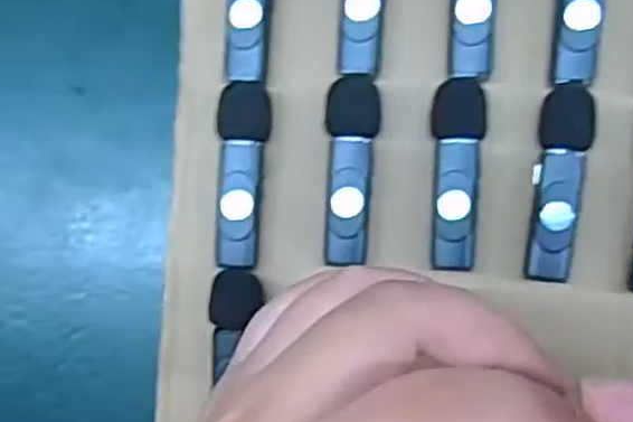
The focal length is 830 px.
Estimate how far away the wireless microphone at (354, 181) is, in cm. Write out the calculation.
Edges: (353, 73), (352, 265)
Physical size across the view ≈ 6.8 cm
Apparent size = √((353 - 352)² + (265 - 73)²) = 192 px
Distance = focal length · physical size / apparent size = 830 · 6.8 / 192 = 29.4 cm
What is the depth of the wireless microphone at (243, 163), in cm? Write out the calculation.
Edges: (244, 82), (242, 268)
Physical size across the view ≈ 6.7 cm
Apparent size = √((244 - 242)² + (268 - 82)²) = 186 px
Distance = focal length · physical size / apparent size = 830 · 6.7 / 186 = 29.9 cm
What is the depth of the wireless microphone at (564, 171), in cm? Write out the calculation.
Edges: (570, 83), (551, 282)
Physical size across the view ≈ 7.0 cm
Apparent size = √((570 - 551)² + (282 - 83)²) = 200 px
Distance = focal length · physical size / apparent size = 830 · 7.0 / 200 = 29.1 cm
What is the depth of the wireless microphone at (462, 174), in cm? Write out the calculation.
Edges: (458, 77), (458, 271)
Physical size across the view ≈ 6.8 cm
Apparent size = 271 - 77 = 194 px
Distance = focal length · physical size / apparent size = 830 · 6.8 / 194 = 29.1 cm
